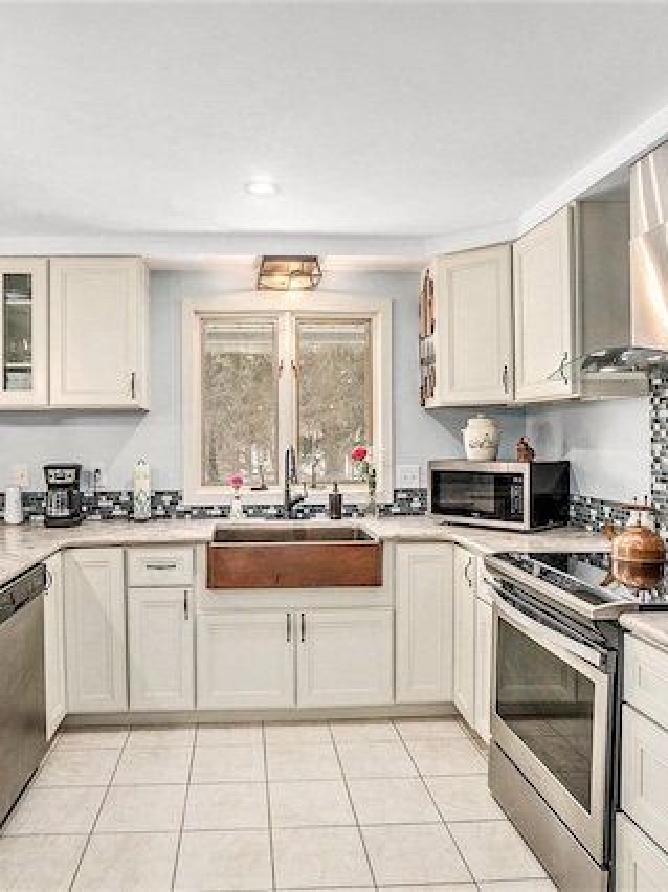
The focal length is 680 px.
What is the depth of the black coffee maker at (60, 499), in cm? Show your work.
Opposite edges: (62, 463), (63, 527)
True size ≈ 32.4 cm
Size in the image = √((63 − 62)² + (527 − 463)²) = 64 px
Depth = focal length × true size / size in the image = 680 × 32.4 / 64 = 344.2 cm
